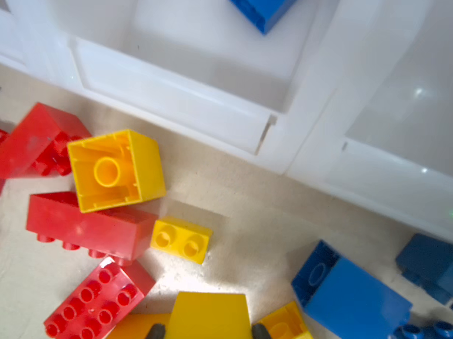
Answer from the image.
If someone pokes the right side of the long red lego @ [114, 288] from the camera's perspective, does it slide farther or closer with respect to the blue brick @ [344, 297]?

Farther

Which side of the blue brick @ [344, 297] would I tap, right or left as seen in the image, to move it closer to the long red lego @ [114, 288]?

Right

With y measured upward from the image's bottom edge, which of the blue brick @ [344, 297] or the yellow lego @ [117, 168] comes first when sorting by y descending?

The yellow lego

